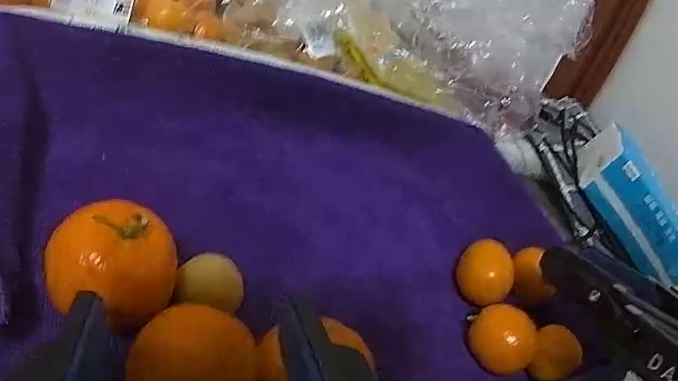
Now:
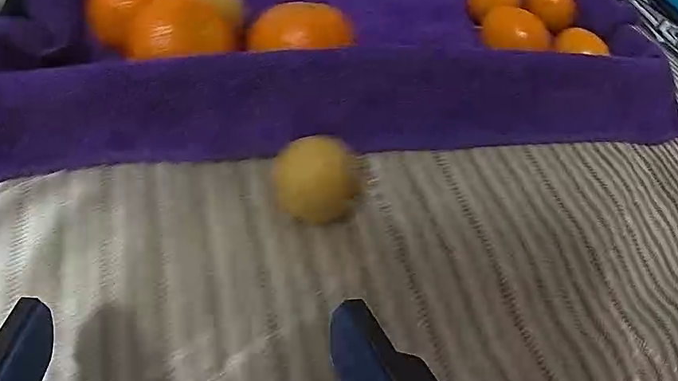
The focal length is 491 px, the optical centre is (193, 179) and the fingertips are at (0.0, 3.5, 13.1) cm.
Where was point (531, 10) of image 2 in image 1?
[522, 300]
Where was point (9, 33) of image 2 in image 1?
out of view
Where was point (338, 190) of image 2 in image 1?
out of view
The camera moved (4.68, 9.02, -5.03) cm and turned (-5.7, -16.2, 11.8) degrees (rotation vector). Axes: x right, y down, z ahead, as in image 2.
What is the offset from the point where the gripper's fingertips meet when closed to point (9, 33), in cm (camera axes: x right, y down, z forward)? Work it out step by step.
In image 1: out of view, so can't triangulate
Depth ≈ 18.4 cm
Right of the camera ≈ -7.5 cm
Down from the camera ≈ -6.0 cm
From the fingertips = (right, down, depth) - fingertips = (-7.5, -6.0, 18.4) - (0.0, 3.5, 13.1) = (-7.5, -9.5, 5.3) cm
If I closed now, would that point be between the fingertips? no
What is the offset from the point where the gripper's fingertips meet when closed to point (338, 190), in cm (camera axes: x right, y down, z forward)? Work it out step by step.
In image 1: out of view, so can't triangulate
Depth ≈ 14.3 cm
Right of the camera ≈ 4.4 cm
Down from the camera ≈ 0.3 cm
From the fingertips = (right, down, depth) - fingertips = (4.4, 0.3, 14.3) - (0.0, 3.5, 13.1) = (4.4, -3.2, 1.2) cm
If I closed now, would that point be between the fingertips? no
